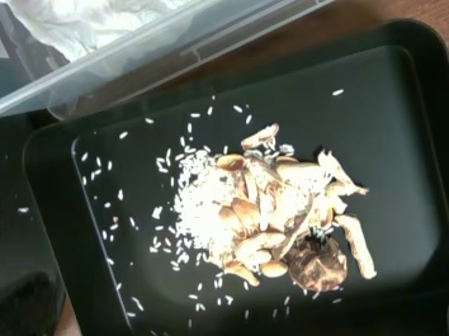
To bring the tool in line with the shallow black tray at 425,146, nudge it right.
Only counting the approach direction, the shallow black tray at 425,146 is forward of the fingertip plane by 6.6 in.
